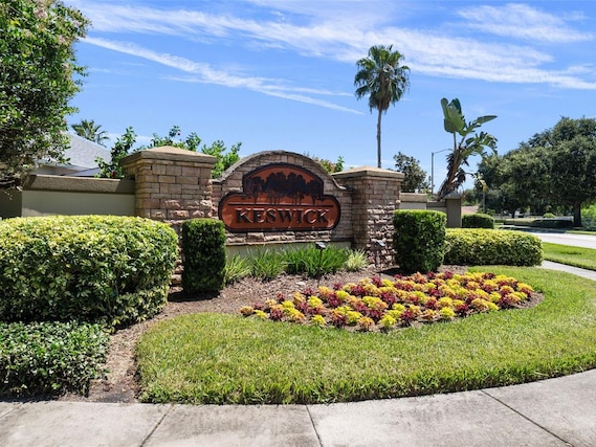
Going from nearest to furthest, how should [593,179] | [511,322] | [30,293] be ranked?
[30,293] < [511,322] < [593,179]

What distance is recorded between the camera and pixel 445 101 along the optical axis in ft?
76.8

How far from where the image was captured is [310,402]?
3421 millimetres

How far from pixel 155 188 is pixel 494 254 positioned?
8.53 m

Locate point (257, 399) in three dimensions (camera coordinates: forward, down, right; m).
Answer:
(3.40, 1.38, -0.32)

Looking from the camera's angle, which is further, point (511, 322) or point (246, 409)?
point (511, 322)

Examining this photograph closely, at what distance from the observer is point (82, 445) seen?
2.80 metres

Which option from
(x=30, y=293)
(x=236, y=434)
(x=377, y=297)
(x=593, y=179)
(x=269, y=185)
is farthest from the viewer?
(x=593, y=179)

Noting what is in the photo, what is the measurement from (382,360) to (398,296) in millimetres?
2832

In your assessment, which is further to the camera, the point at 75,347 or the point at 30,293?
the point at 30,293

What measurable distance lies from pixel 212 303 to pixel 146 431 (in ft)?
11.9

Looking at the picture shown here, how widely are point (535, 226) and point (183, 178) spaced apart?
43.9 metres

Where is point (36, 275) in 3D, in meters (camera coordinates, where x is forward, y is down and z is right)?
(4.58, 0.56, -2.80)

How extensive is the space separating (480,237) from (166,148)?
8.12 m

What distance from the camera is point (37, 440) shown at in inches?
112

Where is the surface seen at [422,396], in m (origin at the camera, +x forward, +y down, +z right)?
(3.60, 1.42, 1.03)

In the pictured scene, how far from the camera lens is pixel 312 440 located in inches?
114

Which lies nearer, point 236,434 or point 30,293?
point 236,434

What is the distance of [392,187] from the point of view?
1067 centimetres

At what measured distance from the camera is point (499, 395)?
11.9 ft

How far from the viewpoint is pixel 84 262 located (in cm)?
472

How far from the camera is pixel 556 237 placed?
27.2m

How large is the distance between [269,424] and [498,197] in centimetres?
7013
